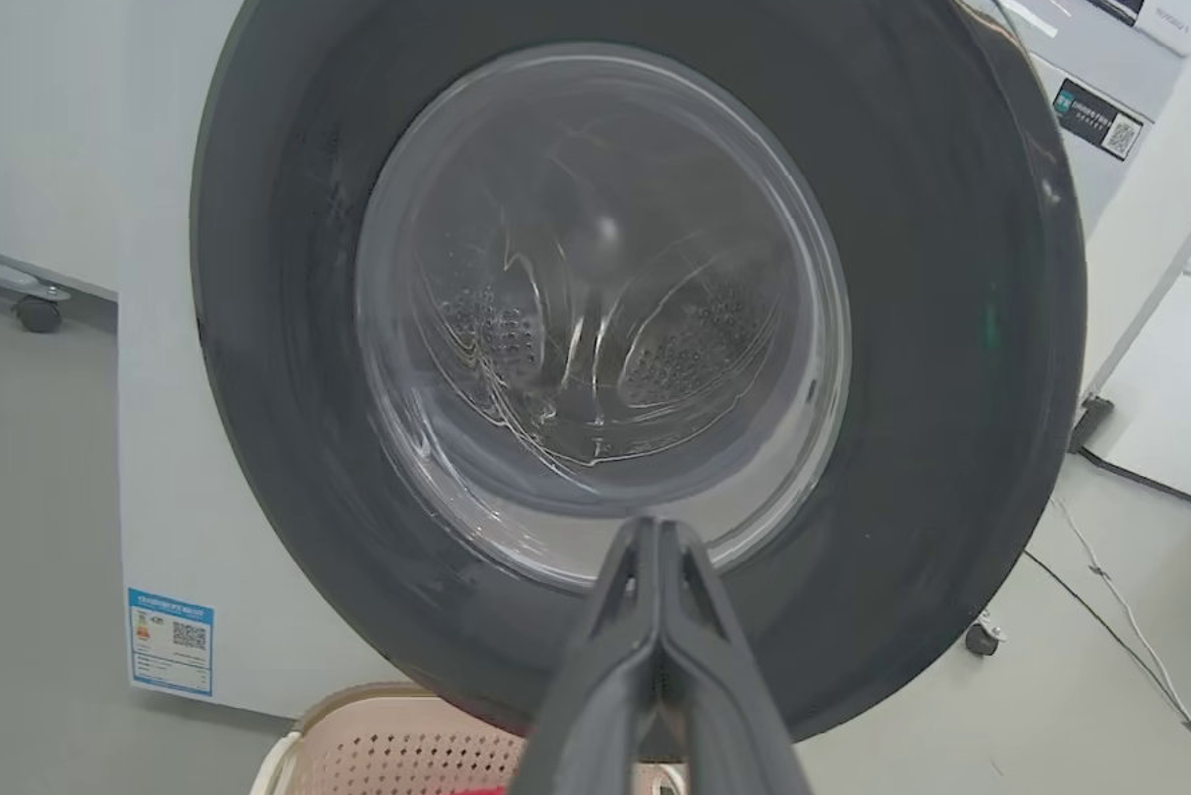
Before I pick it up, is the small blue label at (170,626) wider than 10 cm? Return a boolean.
false

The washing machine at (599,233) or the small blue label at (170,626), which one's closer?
the washing machine

